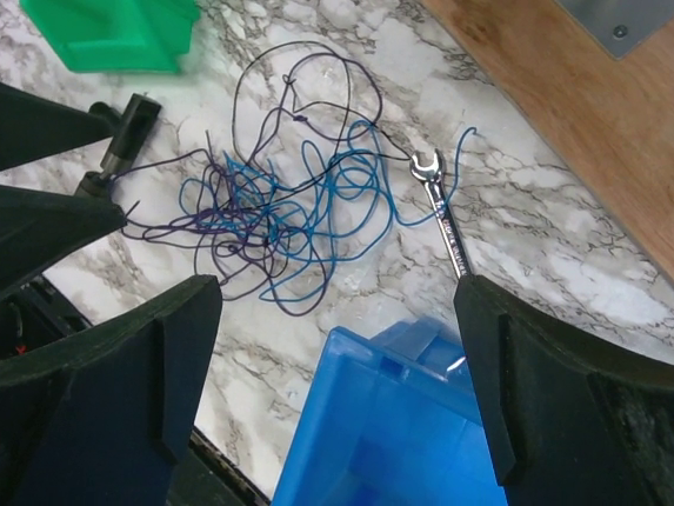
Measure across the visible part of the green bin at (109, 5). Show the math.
Real size ≈ 13.6 cm
Opposite edges: (22, 6), (195, 6)
Size in pixels = 195 − 22 = 173 px
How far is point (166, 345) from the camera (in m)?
0.107
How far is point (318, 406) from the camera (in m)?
0.244
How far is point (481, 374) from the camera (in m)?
0.120
